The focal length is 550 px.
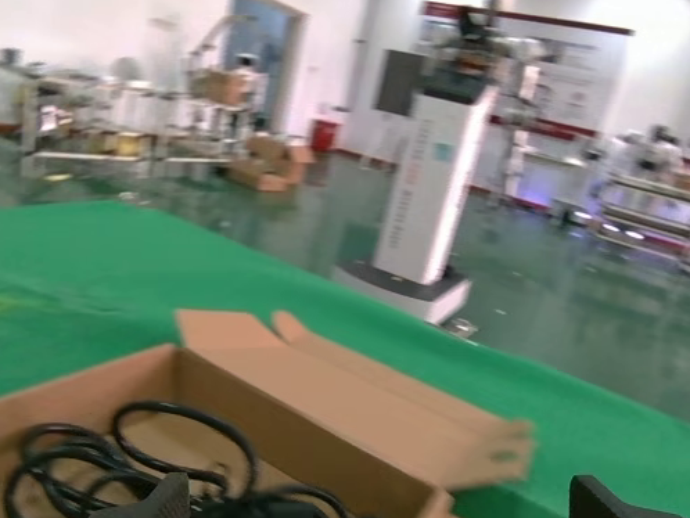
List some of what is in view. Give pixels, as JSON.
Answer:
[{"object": "cable-holding carton", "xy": [308, 405]}]

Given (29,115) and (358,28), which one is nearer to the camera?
(29,115)

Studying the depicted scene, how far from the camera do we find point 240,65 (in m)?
5.619

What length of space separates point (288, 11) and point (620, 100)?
372.6cm

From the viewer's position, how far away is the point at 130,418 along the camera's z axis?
0.408m

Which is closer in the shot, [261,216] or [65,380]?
[65,380]

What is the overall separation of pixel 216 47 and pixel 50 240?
5358mm

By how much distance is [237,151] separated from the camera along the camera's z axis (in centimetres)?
545.3

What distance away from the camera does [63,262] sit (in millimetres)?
666

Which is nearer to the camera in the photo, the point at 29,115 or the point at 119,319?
the point at 119,319

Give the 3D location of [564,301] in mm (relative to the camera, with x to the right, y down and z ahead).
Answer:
(1471, 284, 3648)

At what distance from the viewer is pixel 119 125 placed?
466.3 cm

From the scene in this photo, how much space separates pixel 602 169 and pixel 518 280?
2.684 meters

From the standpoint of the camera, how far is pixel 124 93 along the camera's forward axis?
4785 mm

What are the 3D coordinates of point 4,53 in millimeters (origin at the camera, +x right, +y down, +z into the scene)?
(-2658, -1608, 4170)

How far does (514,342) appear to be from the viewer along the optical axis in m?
2.827

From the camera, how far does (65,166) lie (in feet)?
14.063

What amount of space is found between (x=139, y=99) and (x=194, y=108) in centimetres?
56.7
